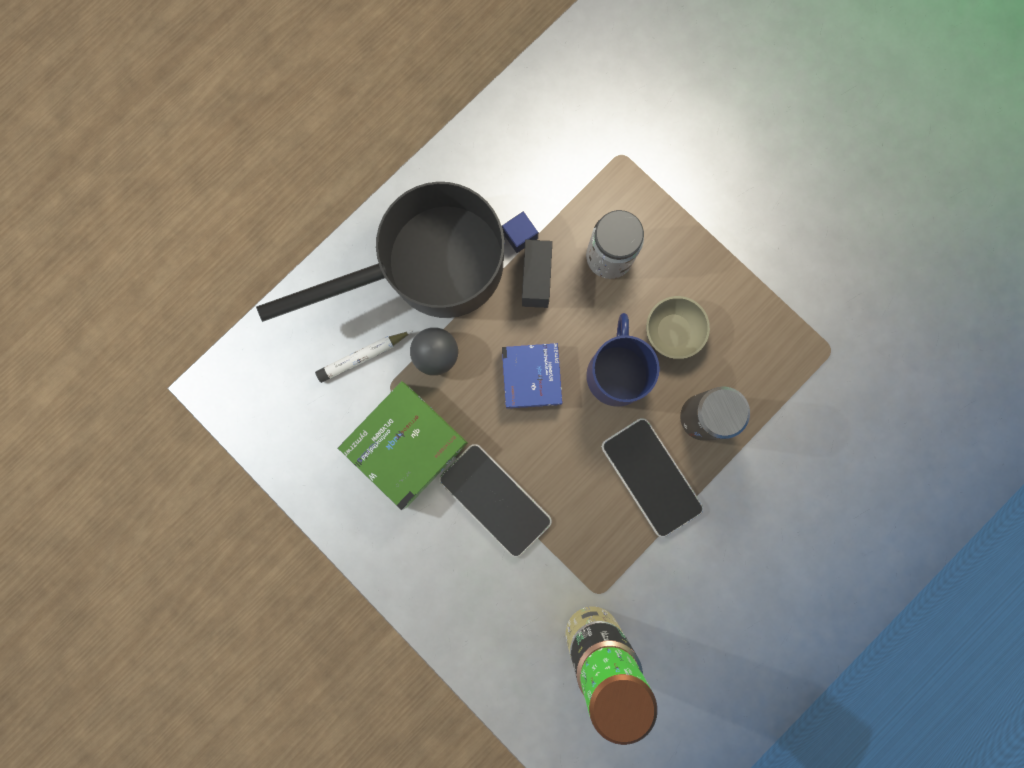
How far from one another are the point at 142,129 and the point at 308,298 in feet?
4.249

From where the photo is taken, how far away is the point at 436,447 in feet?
3.598

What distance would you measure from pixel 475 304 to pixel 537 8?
1.258m

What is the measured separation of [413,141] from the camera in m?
2.028

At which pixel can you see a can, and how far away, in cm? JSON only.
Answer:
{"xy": [618, 696], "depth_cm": 78.5}

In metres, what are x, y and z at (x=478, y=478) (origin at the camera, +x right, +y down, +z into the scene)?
(-0.047, 0.131, 1.135)

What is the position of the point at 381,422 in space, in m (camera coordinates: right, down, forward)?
(-0.176, 0.052, 1.101)

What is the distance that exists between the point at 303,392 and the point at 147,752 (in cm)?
125.5

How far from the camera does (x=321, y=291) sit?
105.7cm

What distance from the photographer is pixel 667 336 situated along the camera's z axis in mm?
1154

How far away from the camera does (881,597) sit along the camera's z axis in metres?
1.125

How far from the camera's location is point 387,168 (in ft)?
6.634

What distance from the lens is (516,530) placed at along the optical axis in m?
1.128

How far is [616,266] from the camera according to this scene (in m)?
1.086

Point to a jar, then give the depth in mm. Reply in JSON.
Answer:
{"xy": [615, 244], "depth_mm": 1049}

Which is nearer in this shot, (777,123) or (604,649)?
(604,649)

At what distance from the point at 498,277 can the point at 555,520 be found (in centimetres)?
34.6

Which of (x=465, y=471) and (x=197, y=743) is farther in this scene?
(x=197, y=743)
